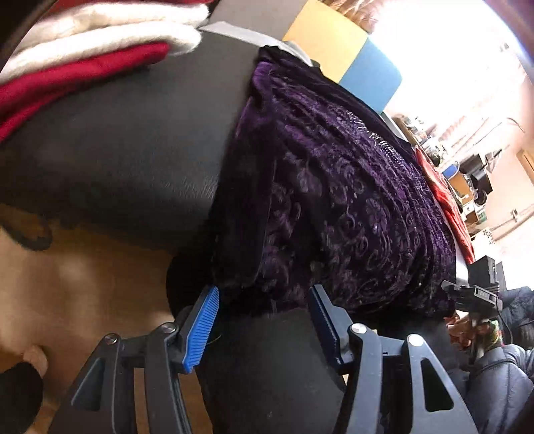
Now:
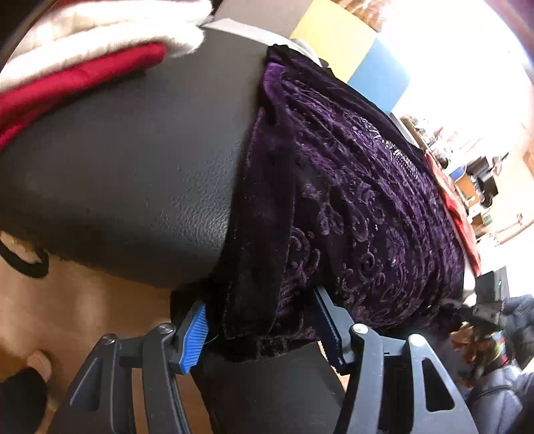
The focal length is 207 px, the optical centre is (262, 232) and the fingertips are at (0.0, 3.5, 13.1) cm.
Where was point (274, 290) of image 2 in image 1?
[258, 236]
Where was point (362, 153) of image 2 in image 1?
[344, 137]
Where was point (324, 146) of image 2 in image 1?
[306, 128]
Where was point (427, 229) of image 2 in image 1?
[411, 208]
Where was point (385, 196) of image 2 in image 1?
[365, 172]
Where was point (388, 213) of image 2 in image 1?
[369, 187]
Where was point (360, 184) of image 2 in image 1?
[339, 159]
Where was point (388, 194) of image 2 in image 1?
[368, 172]
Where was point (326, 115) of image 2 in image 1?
[310, 106]
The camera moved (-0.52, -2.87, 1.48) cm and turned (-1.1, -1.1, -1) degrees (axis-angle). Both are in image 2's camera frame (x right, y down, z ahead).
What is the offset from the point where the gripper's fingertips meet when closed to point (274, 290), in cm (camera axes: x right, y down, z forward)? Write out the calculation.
In image 1: (258, 236)
Lens distortion: small
Corrected for the turn = (258, 236) rotated by (1.1, 1.1, 1) degrees = (262, 232)
Disparity in y = 232 - 290 = -58 px
Pixels from centre = 232 - 232 = 0 px
Depth = (focal length * move down - pixels from centre * move ahead) / disparity = (207 * (-2.87) - 0 * 1.48) / (-58) = (-594.09 - 0) / (-58) = -594.09 / (-58) = 10.2 cm
Right of the camera = (x - centre x) * depth / focal length = (274 - 262) * 10.2 / 207 = 0.6 cm
Down from the camera = (y - centre y) * depth / focal length = (290 - 232) * 10.2 / 207 = 2.9 cm
From the fingertips = (right, down, depth) - fingertips = (0.6, 2.9, 10.2) - (0.0, 3.5, 13.1) = (0.6, -0.6, -2.9) cm
Between the fingers? maybe
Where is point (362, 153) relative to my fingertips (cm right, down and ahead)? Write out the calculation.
In image 1: (344, 137)
Lens distortion: too large to triangulate
Depth ~ 17.3 cm
Right of the camera ~ 9.7 cm
Down from the camera ~ -7.6 cm
From the fingertips = (right, down, depth) - fingertips = (9.7, -7.6, 17.3) - (0.0, 3.5, 13.1) = (9.7, -11.1, 4.2) cm
Between the fingers? no
